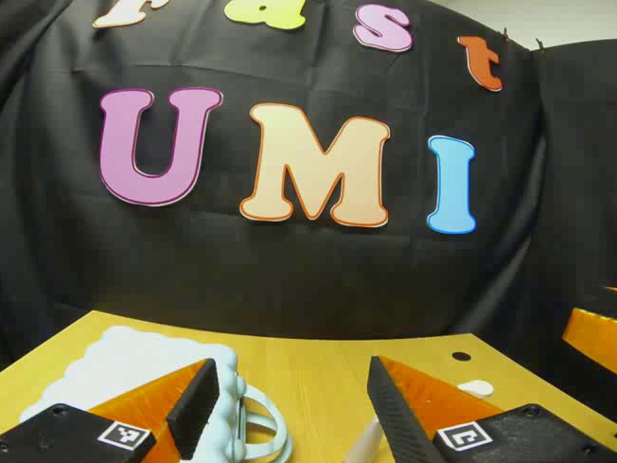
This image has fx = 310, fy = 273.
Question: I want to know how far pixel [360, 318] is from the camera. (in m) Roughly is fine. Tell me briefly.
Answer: Measured from the camera, pixel [360, 318] is 0.73 meters away.

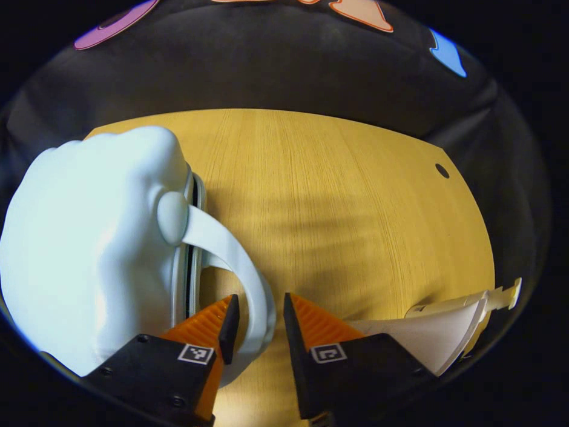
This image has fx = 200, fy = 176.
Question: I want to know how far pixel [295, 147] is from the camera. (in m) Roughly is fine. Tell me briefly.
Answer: Measured from the camera, pixel [295, 147] is 0.34 meters away.

